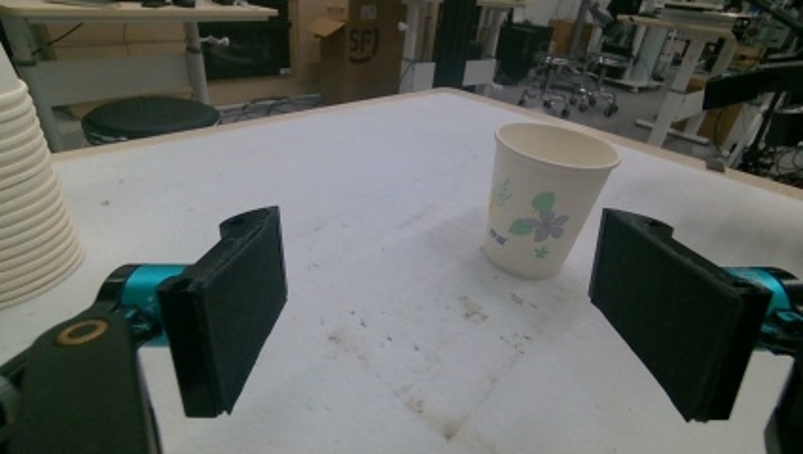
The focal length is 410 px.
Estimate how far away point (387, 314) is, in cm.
21.8
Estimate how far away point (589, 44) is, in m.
4.008
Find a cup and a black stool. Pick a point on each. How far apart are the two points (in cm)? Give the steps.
Cup: pixel (536, 176), depth ≈ 21.8 cm
Black stool: pixel (131, 118), depth ≈ 101.0 cm
Offset across the image ≈ 77.9 cm
Depth offset = 101.0 - 21.8 = 79.2 cm
Distance = sqrt(offset across the image^2 + depth offset^2) = sqrt(77.9^2 + 79.2^2) = 111.1 cm
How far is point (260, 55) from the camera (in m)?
2.582
